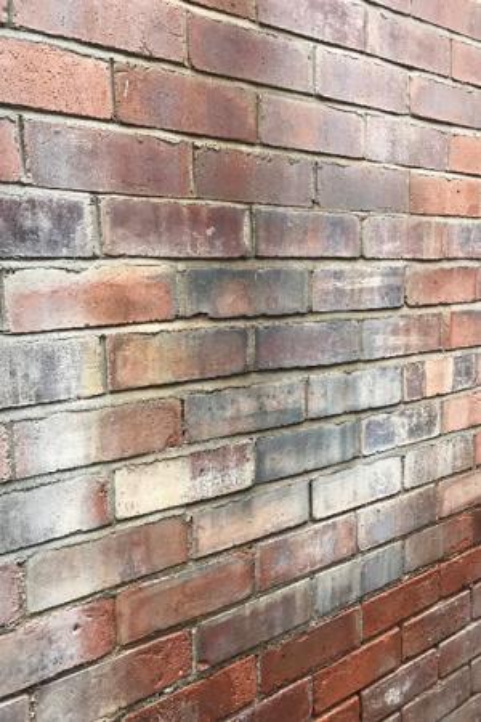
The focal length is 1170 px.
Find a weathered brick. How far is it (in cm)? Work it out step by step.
Position in the image: (87, 297)
Endpoints: (5, 302), (173, 292)
Size in pixels = √((173 − 5)² + (302 − 292)²) = 168 px
True size ≈ 18.8 cm
Distance = focal length × true size / size in pixels = 1170 × 18.8 / 168 = 130.9 cm
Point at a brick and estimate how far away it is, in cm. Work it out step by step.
Position in the image: (95, 435)
Endpoints: (15, 451), (178, 421)
Size in pixels = √((178 − 15)² + (451 − 421)²) = 166 px
True size ≈ 18.8 cm
Distance = focal length × true size / size in pixels = 1170 × 18.8 / 166 = 132.5 cm
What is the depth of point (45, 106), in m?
1.254
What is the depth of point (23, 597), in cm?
127.6
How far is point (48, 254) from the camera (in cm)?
126.8
